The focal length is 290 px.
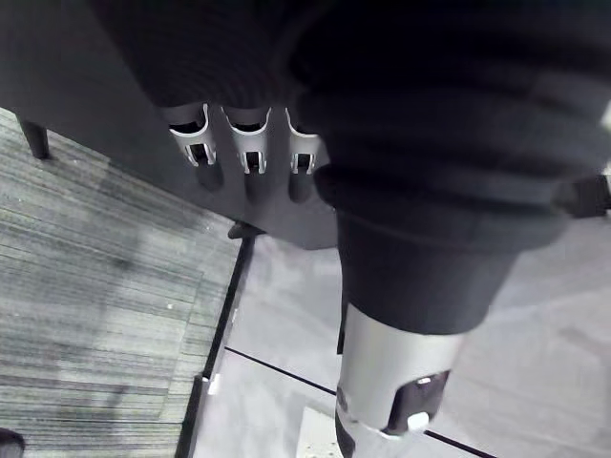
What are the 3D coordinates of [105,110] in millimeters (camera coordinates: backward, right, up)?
(-129, -92, 58)

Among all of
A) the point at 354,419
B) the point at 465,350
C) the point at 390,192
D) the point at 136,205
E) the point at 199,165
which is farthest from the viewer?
the point at 136,205

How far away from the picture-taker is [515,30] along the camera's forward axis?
0.119 ft

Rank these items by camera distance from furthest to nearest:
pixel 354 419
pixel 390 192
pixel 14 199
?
pixel 14 199 → pixel 354 419 → pixel 390 192

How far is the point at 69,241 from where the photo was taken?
1.661ft

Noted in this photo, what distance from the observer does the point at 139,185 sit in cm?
59.6

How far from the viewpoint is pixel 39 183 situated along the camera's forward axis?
0.482 m

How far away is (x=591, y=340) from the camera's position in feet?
0.760

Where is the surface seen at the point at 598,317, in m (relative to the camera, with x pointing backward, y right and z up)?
(-0.233, 0.233, -0.063)

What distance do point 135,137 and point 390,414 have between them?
225mm

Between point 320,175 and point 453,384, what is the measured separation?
1.049 ft

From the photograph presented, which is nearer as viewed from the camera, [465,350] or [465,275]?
[465,275]

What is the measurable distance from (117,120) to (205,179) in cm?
4.6

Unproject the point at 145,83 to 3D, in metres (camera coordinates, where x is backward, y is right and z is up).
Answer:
(-0.071, -0.041, 0.038)

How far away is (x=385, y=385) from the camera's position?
0.238 feet

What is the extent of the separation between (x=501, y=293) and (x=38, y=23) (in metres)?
0.364

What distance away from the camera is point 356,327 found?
0.257 ft

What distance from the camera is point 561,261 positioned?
0.263m

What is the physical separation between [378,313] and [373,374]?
17 millimetres

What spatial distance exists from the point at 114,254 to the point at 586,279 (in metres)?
0.689

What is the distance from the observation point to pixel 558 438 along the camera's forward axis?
227 millimetres

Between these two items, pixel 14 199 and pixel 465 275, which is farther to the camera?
pixel 14 199

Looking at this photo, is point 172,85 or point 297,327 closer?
point 172,85
